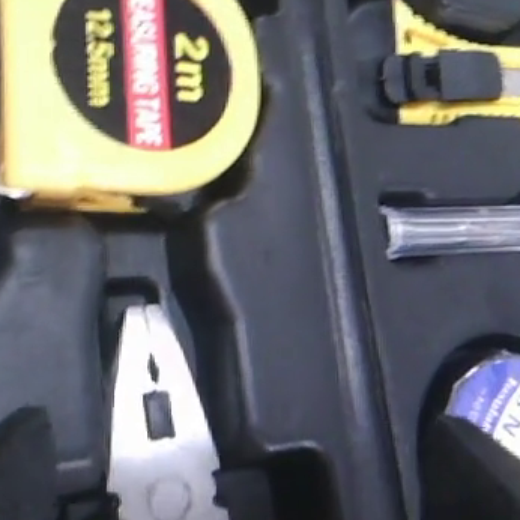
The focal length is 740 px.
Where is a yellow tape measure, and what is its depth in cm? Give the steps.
Position in the image: (128, 78)
Opposite edges: (0, 81), (259, 81)
Apparent size = 259 − 0 = 259 px
Physical size ≈ 5.7 cm
Distance = focal length × physical size / apparent size = 740 × 5.7 / 259 = 16.3 cm
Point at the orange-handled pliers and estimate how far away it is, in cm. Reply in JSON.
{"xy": [166, 475], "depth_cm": 15.9}
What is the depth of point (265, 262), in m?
0.165
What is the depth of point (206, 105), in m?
0.164
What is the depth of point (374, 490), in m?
0.167
